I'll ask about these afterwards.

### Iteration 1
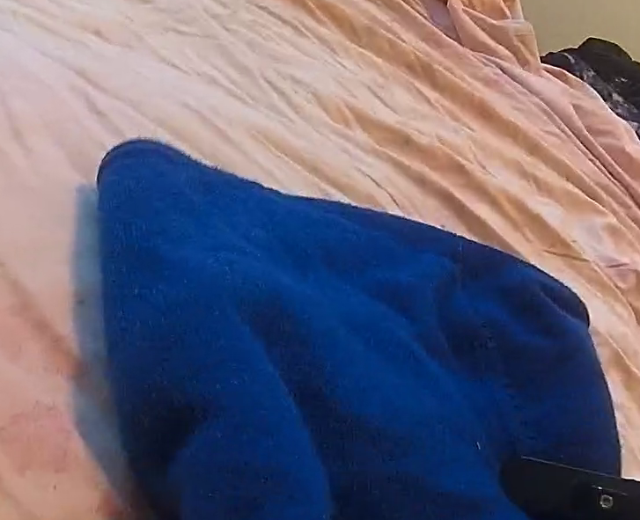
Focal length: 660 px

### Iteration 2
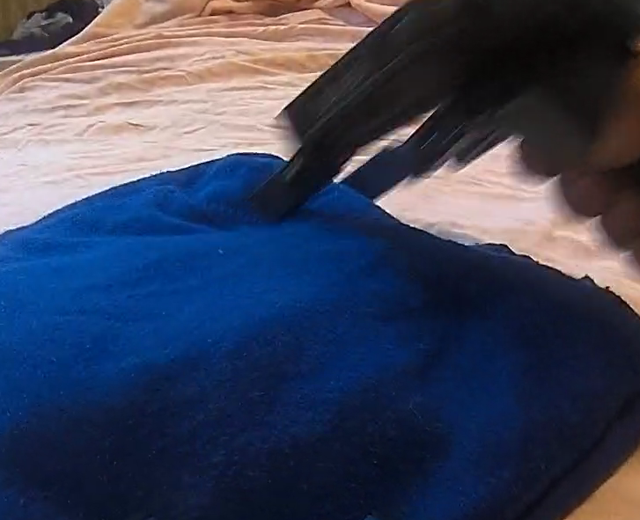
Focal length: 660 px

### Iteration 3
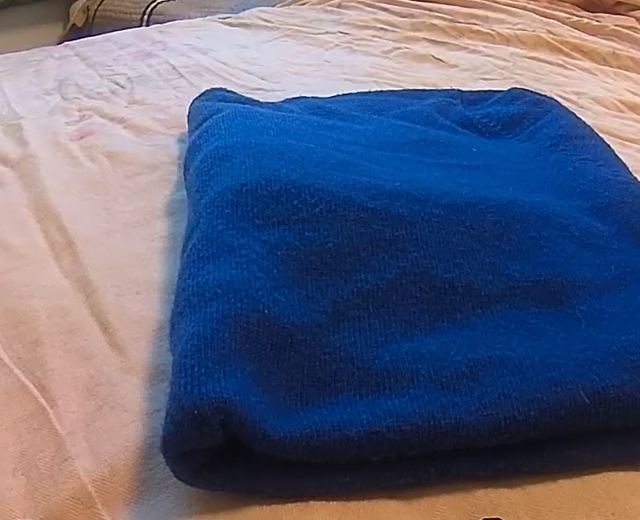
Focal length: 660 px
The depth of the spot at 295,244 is 0.186 m.
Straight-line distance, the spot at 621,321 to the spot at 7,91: 0.467 m.
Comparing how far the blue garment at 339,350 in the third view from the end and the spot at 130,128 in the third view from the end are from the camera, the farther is the spot at 130,128 in the third view from the end.
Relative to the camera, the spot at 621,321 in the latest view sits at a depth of 0.178 m.
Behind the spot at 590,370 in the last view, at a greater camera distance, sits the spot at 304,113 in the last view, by 0.170 m.
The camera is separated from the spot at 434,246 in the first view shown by 0.261 m.
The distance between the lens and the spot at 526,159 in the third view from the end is 0.575 m.
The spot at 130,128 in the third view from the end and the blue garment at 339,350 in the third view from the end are 0.146 m apart.
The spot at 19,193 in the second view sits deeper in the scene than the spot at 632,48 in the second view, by 0.234 m.
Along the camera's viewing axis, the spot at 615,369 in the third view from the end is 0.368 m out.
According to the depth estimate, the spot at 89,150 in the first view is 0.243 m from the camera.
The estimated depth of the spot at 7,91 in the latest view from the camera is 0.470 m.
